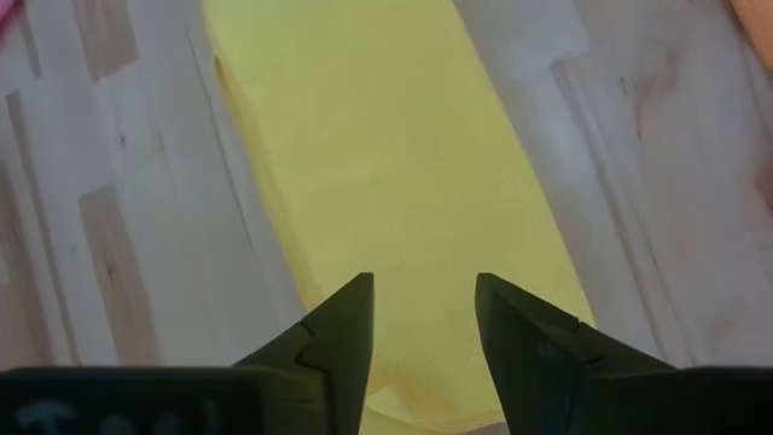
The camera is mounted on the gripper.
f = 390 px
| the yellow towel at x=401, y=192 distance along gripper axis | 115 mm |
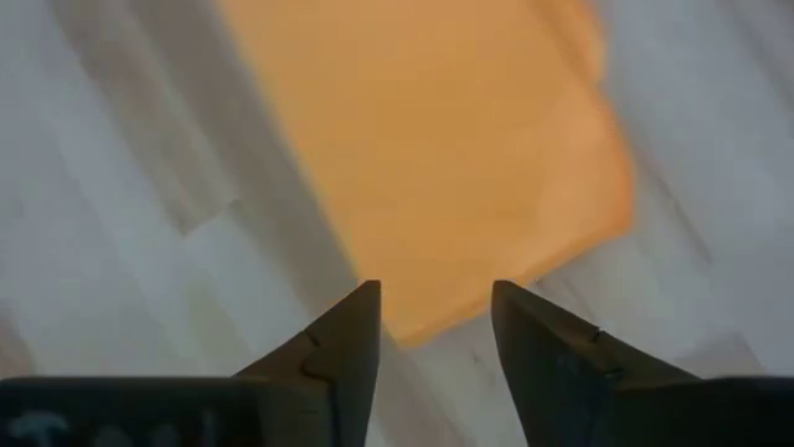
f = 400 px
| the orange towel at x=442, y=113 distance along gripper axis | 114 mm |
